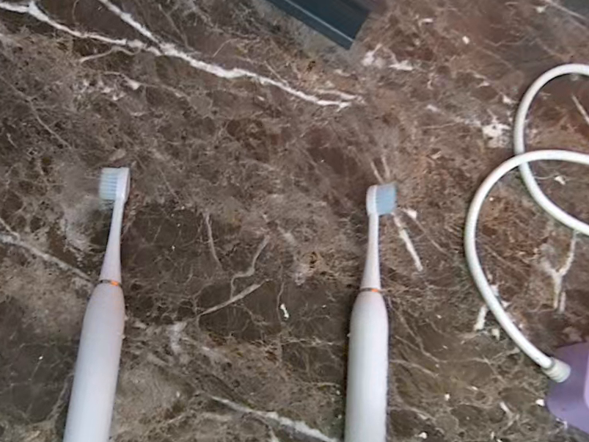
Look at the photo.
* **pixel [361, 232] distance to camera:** 37 cm
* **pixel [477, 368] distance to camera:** 36 cm
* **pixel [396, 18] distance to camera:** 46 cm
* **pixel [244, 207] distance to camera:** 35 cm
